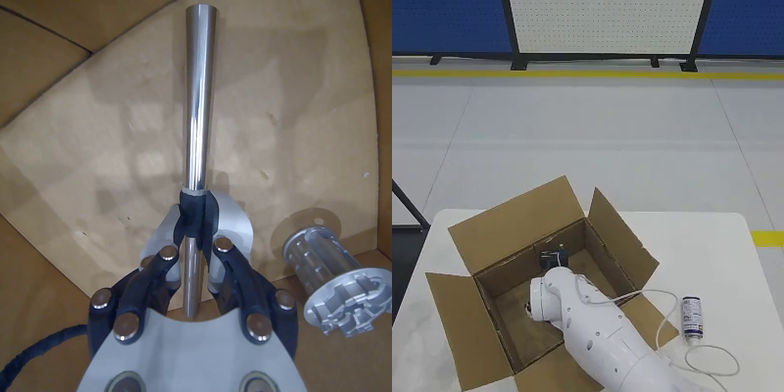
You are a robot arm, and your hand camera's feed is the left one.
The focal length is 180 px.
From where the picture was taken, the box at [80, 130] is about 12 centimeters away.
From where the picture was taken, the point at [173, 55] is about 10 centimeters away.
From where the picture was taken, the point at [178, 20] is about 9 centimeters away.
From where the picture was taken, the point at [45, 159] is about 13 centimeters away.
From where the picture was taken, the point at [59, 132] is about 12 centimeters away.
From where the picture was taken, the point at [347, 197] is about 13 centimeters away.
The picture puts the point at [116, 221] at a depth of 15 centimeters.
